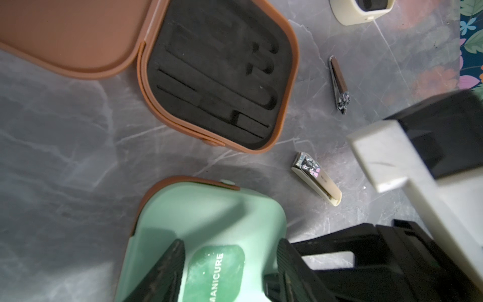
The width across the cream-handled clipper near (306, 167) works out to 18 mm.
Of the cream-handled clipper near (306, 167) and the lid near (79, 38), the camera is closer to the lid.
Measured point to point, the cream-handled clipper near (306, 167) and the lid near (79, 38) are 163 mm apart.
